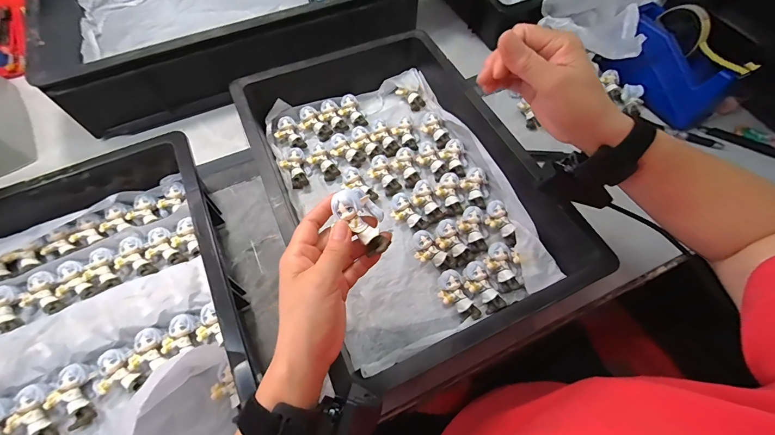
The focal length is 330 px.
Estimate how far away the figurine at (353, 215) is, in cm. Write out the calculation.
Endpoints: (337, 192), (386, 250)
Actual size ≈ 6.7 cm
Size in pixels = √((386 − 337)² + (250 − 192)²) = 76 px
Depth = focal length × actual size / size in pixels = 330 × 6.7 / 76 = 29.1 cm
